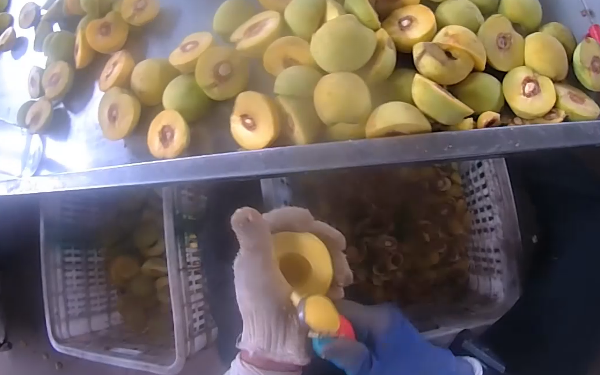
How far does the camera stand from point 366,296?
2.297 ft

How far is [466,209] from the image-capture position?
637 mm

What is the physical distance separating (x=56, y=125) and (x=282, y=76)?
413 millimetres

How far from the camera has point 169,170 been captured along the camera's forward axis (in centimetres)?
37.5

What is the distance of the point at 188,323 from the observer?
1.829 ft

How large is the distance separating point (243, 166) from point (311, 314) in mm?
167

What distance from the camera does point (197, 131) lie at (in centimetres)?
43.9

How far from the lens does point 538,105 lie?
1.048 feet

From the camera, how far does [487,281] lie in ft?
1.836

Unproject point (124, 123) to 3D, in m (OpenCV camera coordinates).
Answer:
(-0.228, -0.083, 0.417)

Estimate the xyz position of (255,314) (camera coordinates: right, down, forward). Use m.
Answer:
(-0.035, 0.104, 0.275)

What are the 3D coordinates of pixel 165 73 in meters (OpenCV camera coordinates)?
(-0.173, -0.146, 0.419)

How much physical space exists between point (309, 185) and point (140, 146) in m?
0.380

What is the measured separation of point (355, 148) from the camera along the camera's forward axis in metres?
0.331

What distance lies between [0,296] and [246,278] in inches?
55.46

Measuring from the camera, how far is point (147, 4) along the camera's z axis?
0.459m

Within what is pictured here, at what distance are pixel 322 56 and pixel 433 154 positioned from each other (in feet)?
0.474

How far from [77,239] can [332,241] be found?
2.283ft
